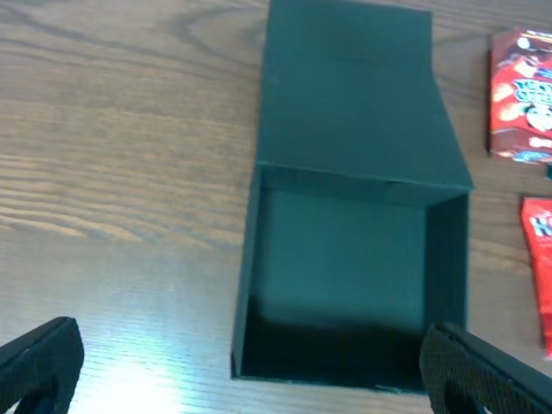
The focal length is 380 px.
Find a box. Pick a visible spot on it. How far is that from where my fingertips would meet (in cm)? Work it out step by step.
Where the fingertips would meet: pixel (245, 339), depth ≈ 9.5 cm
Box: pixel (357, 236), depth ≈ 40.5 cm
Forward = object depth − fingertip depth = 40.5 − 9.5 = 31.0 cm
Right of the fingertips ≈ 11.8 cm
Down from the fingertips ≈ -0.2 cm
Straight-line distance = √(forward² + right² + down²) = √(31.0² + 11.8² + (-0.2)²) = 33.2 cm
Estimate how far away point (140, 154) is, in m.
0.41
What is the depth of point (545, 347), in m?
0.39
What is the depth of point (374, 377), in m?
0.36
